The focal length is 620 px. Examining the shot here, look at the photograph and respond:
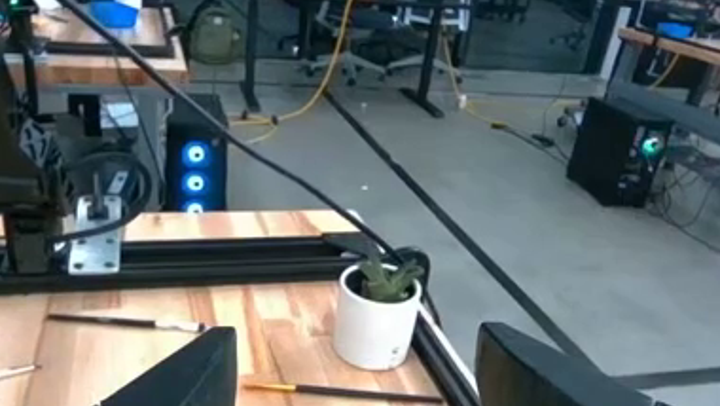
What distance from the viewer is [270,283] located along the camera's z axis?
0.677 m

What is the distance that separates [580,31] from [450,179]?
9.172 feet

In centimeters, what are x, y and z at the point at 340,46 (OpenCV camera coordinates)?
(-15.7, -113.0, 460.2)

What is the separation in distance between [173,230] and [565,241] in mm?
2487

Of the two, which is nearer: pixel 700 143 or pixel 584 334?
pixel 584 334

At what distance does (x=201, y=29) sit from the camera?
4715mm

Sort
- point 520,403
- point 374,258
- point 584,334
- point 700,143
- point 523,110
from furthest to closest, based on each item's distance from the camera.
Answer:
point 523,110 → point 700,143 → point 584,334 → point 374,258 → point 520,403

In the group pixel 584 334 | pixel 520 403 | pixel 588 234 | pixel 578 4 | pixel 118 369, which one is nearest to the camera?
pixel 520 403

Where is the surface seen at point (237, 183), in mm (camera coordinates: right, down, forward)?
(-604, -94, 3008)

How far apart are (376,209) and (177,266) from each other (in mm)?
2343

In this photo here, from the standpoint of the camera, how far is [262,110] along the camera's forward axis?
4149mm

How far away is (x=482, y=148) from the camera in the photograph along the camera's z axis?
13.255 ft

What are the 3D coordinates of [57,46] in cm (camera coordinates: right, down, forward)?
(-76.1, -39.2, 152.2)

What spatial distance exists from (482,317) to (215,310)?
1765 mm

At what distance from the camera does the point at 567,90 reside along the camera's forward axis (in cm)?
539.4

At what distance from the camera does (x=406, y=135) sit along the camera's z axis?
410.1cm

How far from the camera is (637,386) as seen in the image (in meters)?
2.000

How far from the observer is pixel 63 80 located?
142.7 centimetres

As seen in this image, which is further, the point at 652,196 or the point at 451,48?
the point at 451,48

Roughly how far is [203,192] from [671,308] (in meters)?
1.896

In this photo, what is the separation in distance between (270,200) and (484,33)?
3.213 m

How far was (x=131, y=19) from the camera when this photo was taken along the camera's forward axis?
72.24 inches

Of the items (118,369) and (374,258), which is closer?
(118,369)
